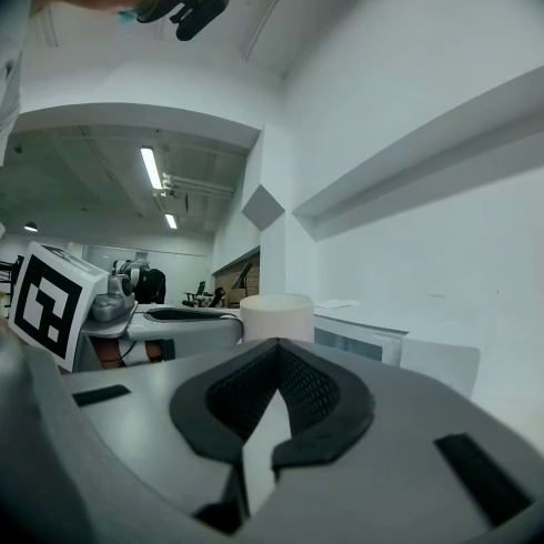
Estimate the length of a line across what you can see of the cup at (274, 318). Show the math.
Actual span ≈ 7.8 cm
Edge pixels: (240, 318), (313, 318)
Apparent span = 313 - 240 = 73 px
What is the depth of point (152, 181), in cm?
252.8
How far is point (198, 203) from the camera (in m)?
3.977
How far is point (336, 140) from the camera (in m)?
0.602
